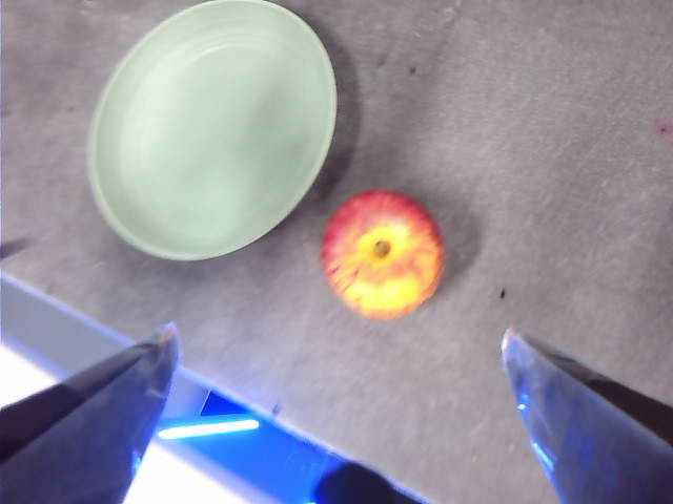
Q: In a left-right mirrored copy of this photo, which side shows the green plate seen at 213,126, right or left?
A: right
Q: Someone directly in front of the camera, looking back at it, wants to face the green plate seen at 213,126. Should they turn right or left?
A: right
